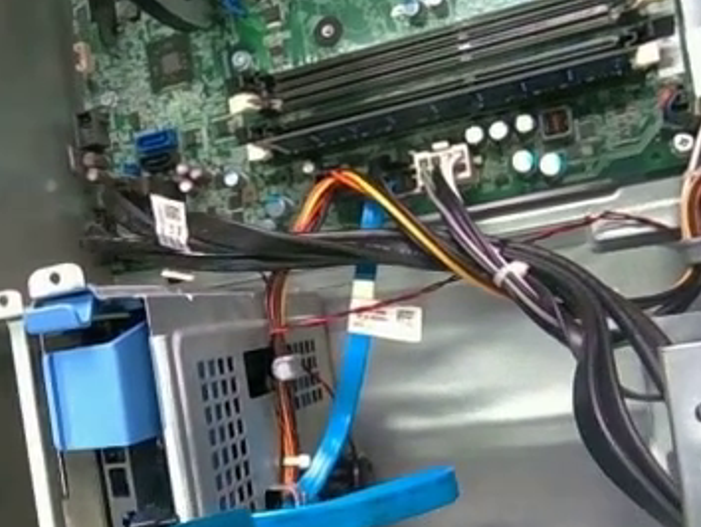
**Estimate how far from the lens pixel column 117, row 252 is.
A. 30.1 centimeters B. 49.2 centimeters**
A

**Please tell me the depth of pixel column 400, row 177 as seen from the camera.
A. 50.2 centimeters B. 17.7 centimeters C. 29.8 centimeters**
C

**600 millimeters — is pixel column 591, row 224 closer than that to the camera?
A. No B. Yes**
B

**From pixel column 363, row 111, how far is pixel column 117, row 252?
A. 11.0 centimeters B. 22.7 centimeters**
A

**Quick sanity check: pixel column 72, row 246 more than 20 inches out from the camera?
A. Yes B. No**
B

